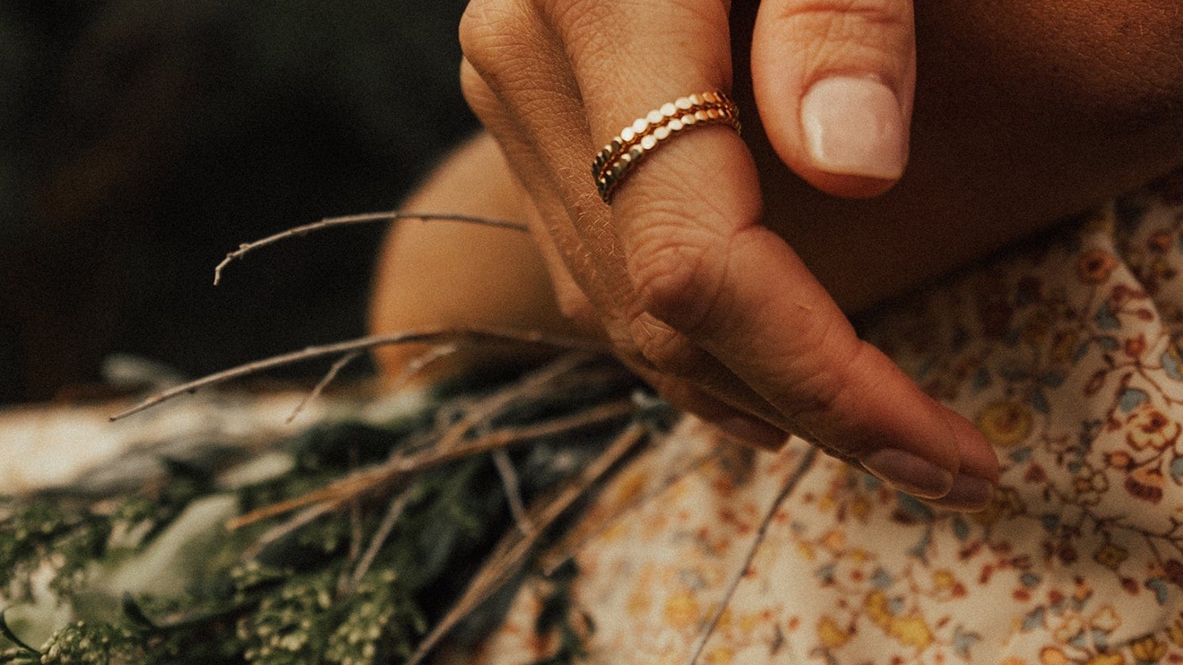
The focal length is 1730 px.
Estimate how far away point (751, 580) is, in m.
0.27
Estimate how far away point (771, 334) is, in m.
0.19
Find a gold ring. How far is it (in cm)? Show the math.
Location: (659, 133)
Edge pixels: (590, 174), (729, 95)
Apparent size = sqrt((729 - 590)**2 + (174 - 95)**2) = 160 px
Actual size ~ 1.8 cm
Depth = focal length * actual size / apparent size = 1730 * 1.8 / 160 = 19.5 cm
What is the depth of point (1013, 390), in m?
0.25
